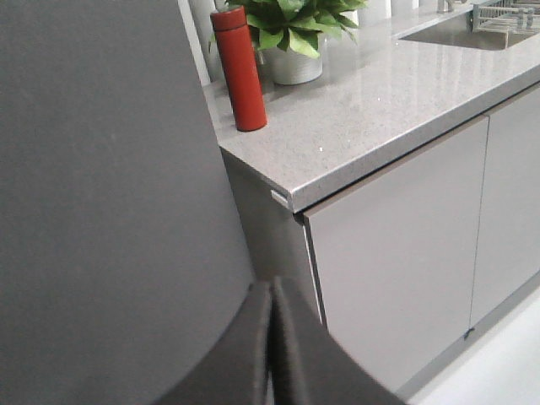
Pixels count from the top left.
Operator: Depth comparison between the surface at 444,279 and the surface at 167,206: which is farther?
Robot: the surface at 444,279
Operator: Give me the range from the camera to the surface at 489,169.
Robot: about 931mm
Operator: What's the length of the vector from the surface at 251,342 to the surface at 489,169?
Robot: about 984mm
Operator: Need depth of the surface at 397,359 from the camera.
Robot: about 1028mm
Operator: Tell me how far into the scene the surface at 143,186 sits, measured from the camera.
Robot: about 515mm
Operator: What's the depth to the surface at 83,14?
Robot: about 411mm
